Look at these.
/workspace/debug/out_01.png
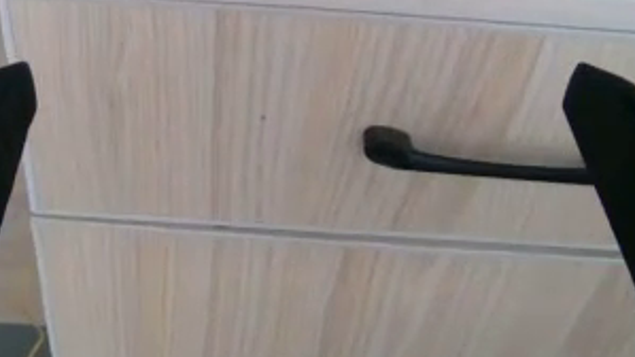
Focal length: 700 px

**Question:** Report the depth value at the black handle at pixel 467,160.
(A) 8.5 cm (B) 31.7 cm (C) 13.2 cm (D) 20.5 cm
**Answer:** (B) 31.7 cm

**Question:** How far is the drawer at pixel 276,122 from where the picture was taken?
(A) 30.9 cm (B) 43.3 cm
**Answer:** (A) 30.9 cm

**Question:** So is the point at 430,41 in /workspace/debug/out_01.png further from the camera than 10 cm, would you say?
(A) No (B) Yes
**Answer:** (B) Yes

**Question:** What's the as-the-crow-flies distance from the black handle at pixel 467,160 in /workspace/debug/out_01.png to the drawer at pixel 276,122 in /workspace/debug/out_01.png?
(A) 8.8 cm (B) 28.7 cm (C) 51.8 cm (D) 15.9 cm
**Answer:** (A) 8.8 cm

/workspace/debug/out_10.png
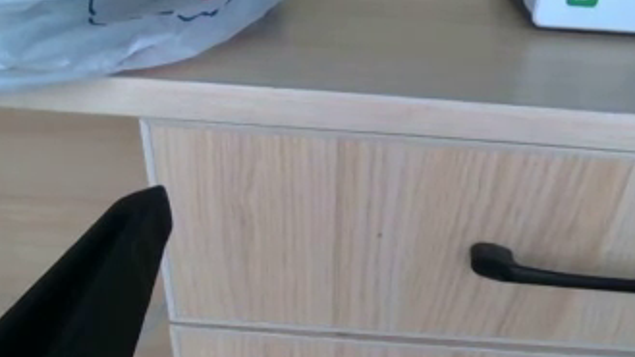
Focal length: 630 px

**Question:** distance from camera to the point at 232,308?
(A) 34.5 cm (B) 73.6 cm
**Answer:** (A) 34.5 cm

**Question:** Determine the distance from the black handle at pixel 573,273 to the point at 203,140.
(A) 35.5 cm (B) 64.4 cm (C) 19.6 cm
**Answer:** (C) 19.6 cm

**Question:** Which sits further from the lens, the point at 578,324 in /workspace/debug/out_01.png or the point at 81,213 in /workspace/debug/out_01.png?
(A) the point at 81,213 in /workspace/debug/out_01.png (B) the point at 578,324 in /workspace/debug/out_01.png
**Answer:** (B) the point at 578,324 in /workspace/debug/out_01.png

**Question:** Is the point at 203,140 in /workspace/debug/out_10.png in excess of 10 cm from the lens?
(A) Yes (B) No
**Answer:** (A) Yes

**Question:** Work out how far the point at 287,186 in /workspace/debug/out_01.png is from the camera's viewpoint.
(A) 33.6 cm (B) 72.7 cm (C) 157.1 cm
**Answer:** (A) 33.6 cm

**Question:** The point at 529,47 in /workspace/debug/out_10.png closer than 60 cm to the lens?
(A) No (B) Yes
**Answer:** (B) Yes

